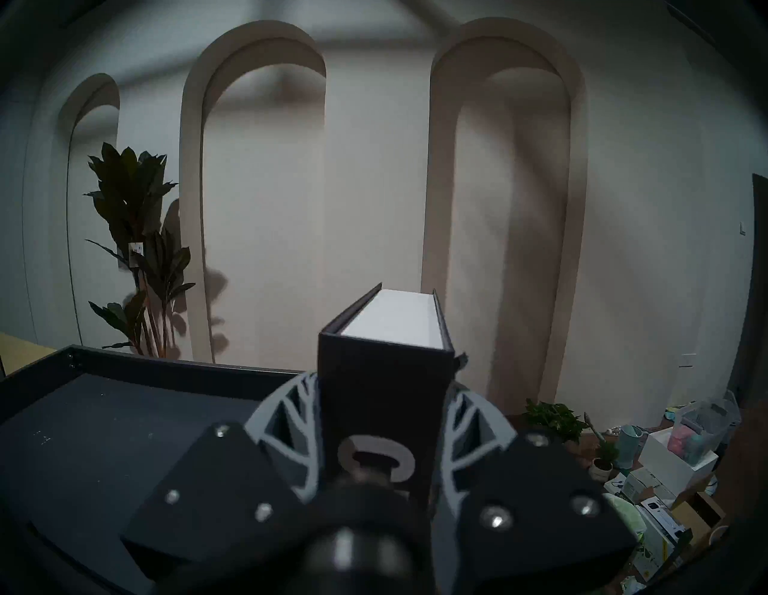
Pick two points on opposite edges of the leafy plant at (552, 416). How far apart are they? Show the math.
Actual span ≈ 30.6 cm
Edges: (526, 403), (581, 432)
Apparent span = √((581 − 526)² + (432 − 403)²) = 62 px
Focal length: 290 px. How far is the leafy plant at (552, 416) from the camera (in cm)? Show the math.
Distance from the camera = focal length × actual span / apparent span = 290 × 30.6 / 62 = 143.1 cm
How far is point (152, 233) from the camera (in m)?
1.447
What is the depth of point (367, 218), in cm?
139.9
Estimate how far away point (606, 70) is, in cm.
114.7
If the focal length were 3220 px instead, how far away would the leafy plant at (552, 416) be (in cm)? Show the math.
Distance from the camera = focal length × actual span / apparent span = 3220 × 30.6 / 62 = 1589.2 cm
